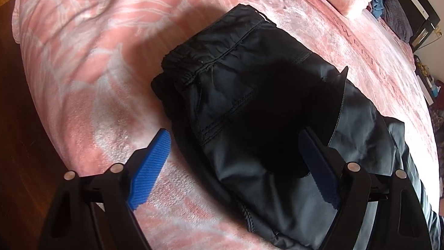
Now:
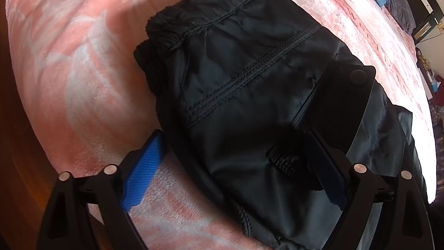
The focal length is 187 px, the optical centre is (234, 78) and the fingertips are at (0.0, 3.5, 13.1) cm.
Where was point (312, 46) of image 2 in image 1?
[301, 73]
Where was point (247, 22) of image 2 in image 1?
[245, 55]
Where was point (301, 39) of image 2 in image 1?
[292, 67]
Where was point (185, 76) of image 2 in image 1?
[198, 105]
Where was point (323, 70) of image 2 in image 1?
[311, 93]
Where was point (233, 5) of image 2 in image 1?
[233, 41]
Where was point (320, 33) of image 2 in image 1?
[309, 60]
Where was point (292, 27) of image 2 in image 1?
[284, 56]
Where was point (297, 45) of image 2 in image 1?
[288, 73]
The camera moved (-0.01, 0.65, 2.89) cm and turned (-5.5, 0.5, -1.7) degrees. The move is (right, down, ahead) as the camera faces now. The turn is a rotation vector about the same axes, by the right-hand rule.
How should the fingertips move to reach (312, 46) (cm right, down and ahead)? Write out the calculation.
Match in image 1: (301, 73)
Lens distortion: too large to triangulate
Depth by eye ≈ 15.2 cm
Right of the camera ≈ 6.8 cm
Down from the camera ≈ -2.8 cm
From the fingertips = (right, down, depth) - fingertips = (6.8, -2.8, 15.2) - (0.0, 3.5, 13.1) = (6.8, -6.3, 2.1) cm
Would closing now pinch that exact spot? no
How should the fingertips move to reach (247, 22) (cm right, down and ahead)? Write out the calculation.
Match in image 1: (245, 55)
Lens distortion: too large to triangulate
Depth by eye ≈ 14.3 cm
Right of the camera ≈ 1.0 cm
Down from the camera ≈ -4.5 cm
From the fingertips = (right, down, depth) - fingertips = (1.0, -4.5, 14.3) - (0.0, 3.5, 13.1) = (1.0, -8.0, 1.2) cm
Would closing now pinch that exact spot? no
